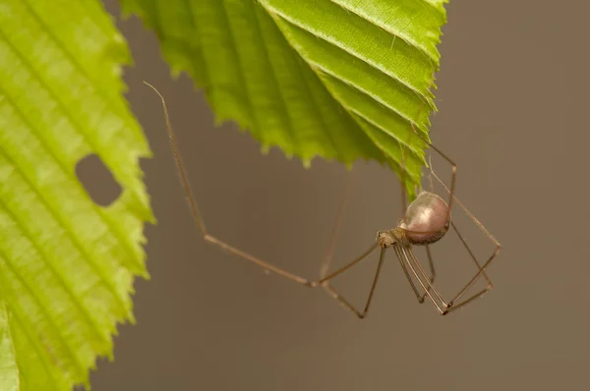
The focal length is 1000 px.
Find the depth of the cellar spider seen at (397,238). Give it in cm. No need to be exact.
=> ~8 cm.
